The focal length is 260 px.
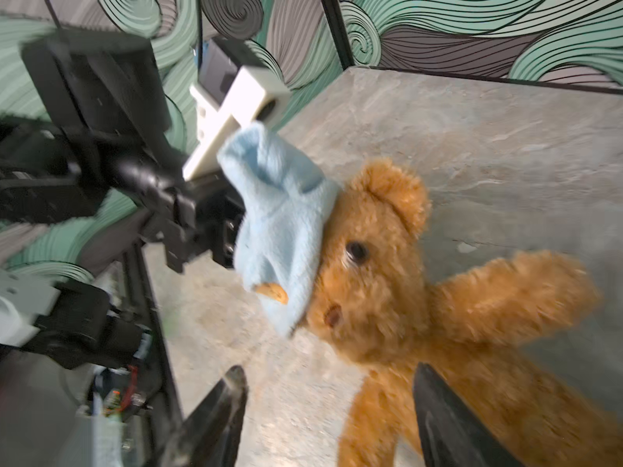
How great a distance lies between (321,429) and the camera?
280 mm

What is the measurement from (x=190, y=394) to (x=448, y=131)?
55.2cm

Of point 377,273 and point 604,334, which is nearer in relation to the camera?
point 377,273

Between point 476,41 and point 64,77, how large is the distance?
24.12 inches

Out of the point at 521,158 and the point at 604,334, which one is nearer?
the point at 604,334

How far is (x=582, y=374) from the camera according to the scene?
0.693 feet

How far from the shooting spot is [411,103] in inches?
20.74

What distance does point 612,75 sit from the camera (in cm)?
35.9

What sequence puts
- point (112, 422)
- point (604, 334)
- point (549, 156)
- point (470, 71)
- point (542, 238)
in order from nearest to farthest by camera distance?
1. point (604, 334)
2. point (542, 238)
3. point (549, 156)
4. point (112, 422)
5. point (470, 71)

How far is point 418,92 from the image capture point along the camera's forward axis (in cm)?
53.8

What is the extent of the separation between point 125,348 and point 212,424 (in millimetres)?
449

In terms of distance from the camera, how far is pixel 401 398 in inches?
7.33

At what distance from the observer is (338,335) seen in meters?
0.148

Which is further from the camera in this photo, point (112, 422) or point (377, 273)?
point (112, 422)

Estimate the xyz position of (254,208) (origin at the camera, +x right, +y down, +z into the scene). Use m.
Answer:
(-0.030, -0.013, 0.147)

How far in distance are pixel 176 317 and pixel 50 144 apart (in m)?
0.325

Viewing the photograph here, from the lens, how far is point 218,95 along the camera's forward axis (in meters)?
0.167

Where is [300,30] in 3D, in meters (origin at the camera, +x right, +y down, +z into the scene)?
(-0.025, -0.497, 0.681)

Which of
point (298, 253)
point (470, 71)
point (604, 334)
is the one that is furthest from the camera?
point (470, 71)

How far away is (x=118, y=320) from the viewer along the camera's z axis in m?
0.424

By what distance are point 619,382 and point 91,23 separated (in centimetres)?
85.0

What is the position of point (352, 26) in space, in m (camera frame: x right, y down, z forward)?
(0.112, -0.521, 0.692)

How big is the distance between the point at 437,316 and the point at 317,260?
9.5 centimetres
